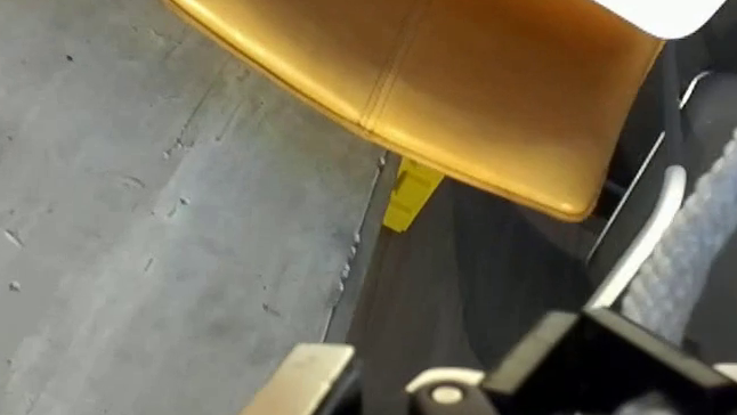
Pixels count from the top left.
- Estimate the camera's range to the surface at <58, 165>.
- 59.7 cm.
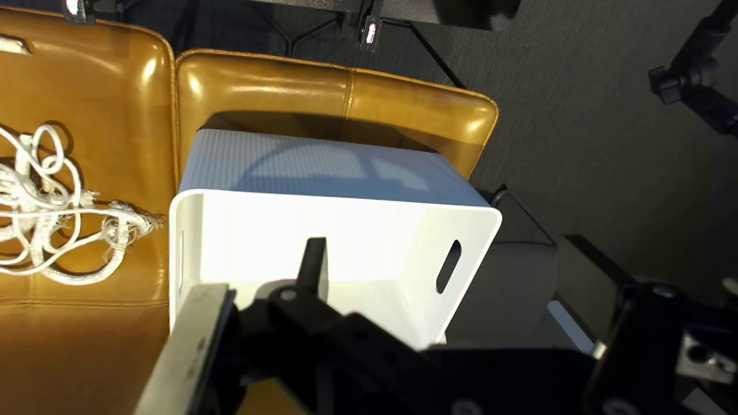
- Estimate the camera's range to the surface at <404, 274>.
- 75.8 cm.
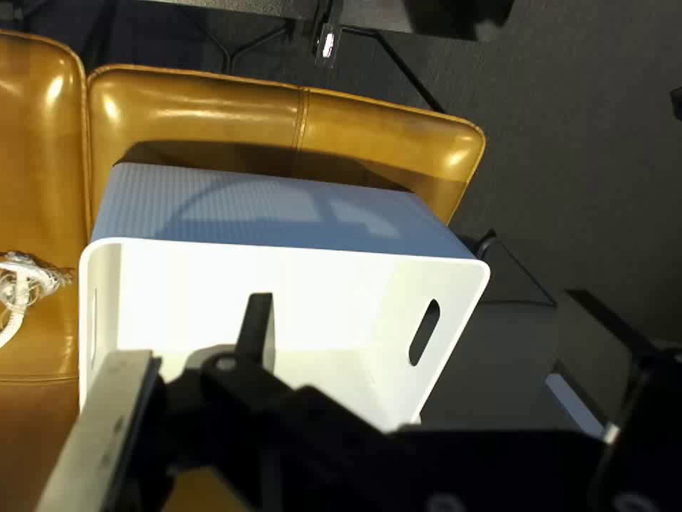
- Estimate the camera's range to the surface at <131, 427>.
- 9.2 cm.
